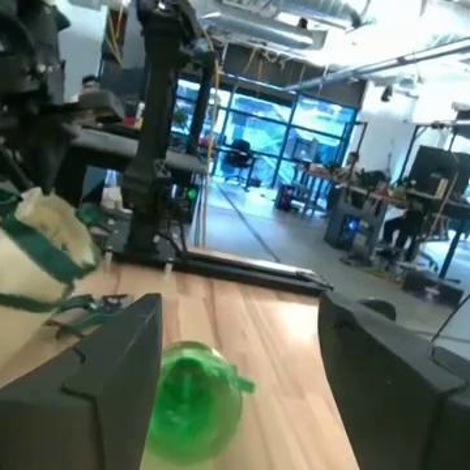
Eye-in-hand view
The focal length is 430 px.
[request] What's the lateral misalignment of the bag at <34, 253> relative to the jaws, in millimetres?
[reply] Left: 139 mm
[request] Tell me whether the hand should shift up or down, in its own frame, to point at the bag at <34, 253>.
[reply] Down
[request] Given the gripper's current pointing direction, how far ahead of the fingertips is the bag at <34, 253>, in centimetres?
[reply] 20 cm
